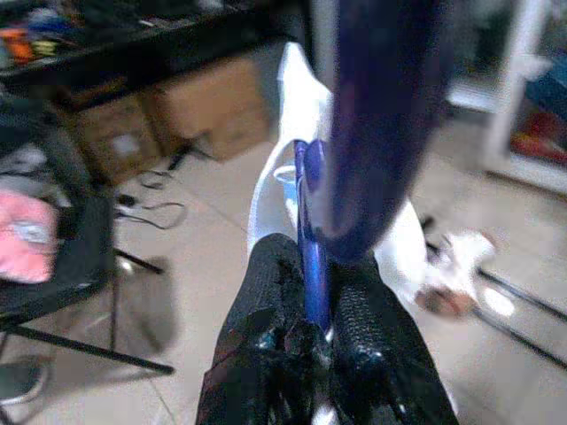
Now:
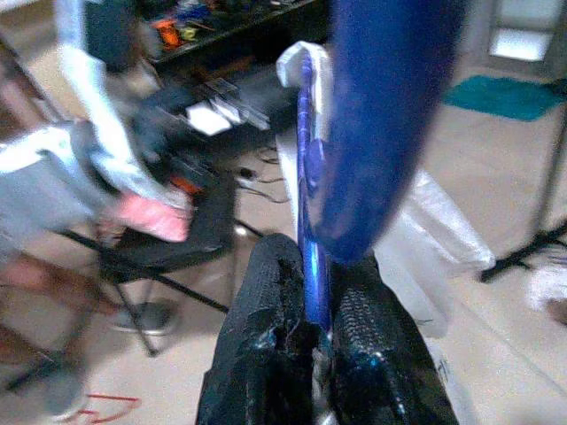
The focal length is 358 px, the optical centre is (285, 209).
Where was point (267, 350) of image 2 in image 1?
on the gripper
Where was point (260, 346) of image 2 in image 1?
on the gripper
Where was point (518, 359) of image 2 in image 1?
hidden
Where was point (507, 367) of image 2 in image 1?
hidden
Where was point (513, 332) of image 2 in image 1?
hidden
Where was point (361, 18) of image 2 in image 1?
on the gripper
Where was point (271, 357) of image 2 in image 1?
on the gripper
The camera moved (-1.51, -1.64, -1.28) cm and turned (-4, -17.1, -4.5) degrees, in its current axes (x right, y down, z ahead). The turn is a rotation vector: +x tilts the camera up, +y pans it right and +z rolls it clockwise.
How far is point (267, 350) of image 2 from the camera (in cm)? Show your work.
In image 1: it moves with the camera, so can't triangulate
Depth by eye ~ 5.8 cm
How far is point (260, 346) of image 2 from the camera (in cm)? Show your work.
In image 1: it moves with the camera, so can't triangulate
Depth by eye ~ 5.9 cm
